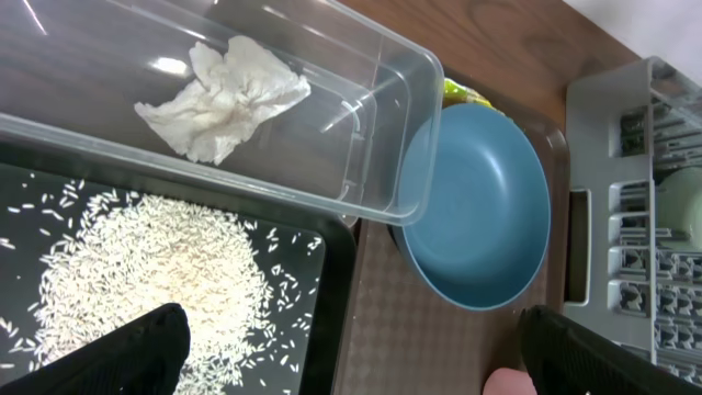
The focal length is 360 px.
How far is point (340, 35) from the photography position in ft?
0.84

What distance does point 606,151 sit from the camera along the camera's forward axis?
464 millimetres

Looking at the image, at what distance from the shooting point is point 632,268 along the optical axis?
0.42 m

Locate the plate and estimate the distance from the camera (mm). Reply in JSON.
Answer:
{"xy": [478, 207], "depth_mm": 408}

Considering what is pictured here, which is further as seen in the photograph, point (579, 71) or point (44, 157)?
point (579, 71)

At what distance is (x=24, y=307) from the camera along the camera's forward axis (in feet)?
0.73

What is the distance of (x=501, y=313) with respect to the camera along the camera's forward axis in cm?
41.5

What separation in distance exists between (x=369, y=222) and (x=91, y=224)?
0.724 feet

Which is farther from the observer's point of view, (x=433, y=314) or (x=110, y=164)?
(x=433, y=314)

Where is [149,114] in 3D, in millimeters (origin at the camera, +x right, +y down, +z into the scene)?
(-143, -59, 247)

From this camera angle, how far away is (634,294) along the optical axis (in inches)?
16.15

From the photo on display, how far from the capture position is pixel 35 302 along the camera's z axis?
226 mm

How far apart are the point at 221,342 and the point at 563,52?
0.58 m

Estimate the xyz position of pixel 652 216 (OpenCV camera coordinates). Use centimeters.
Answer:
(34.5, 2.1, 40.7)

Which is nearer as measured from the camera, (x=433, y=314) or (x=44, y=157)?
(x=44, y=157)

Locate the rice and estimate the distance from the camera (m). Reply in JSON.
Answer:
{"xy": [154, 273], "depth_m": 0.257}

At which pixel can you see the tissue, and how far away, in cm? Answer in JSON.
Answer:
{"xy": [219, 100], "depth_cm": 26.2}

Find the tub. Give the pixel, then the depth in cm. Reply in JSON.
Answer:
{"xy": [373, 132], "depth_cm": 33.7}

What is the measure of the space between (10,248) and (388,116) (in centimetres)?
28.3

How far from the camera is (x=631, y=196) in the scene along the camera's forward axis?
43.2cm
